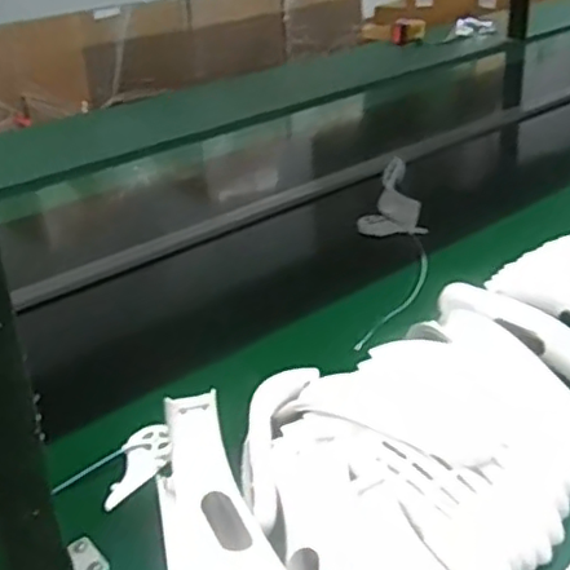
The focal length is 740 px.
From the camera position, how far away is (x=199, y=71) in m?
2.229

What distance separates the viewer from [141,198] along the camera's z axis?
2.320 m

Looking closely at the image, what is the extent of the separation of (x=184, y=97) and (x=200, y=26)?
220 millimetres

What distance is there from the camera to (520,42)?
231.5 centimetres

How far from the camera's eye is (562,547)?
563 mm

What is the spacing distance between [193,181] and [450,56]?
936 mm

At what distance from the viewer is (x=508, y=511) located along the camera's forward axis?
21.71 inches

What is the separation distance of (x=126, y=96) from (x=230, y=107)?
387mm

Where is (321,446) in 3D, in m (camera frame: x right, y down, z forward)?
(0.026, 0.123, 0.586)

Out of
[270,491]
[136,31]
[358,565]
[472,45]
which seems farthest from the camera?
[472,45]

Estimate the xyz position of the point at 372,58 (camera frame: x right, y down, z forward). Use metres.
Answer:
(0.278, -0.721, 2.340)

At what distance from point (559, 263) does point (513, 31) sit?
1722 mm

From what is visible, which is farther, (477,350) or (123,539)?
(477,350)

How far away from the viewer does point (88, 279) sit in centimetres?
102.3

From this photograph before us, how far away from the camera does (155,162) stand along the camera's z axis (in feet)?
7.330

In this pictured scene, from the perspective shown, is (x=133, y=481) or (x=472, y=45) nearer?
(x=133, y=481)

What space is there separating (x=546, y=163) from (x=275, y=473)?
7.679 feet

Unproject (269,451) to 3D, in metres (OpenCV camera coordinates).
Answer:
(-0.014, 0.133, 0.613)

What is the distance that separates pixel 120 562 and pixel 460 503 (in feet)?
0.837

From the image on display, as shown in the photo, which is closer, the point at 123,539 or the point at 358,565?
the point at 358,565

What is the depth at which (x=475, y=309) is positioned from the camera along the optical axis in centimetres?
81.7

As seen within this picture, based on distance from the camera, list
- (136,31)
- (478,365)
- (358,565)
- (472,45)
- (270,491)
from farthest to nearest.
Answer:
(472,45)
(136,31)
(478,365)
(270,491)
(358,565)

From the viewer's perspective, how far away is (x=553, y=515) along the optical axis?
1.868 feet
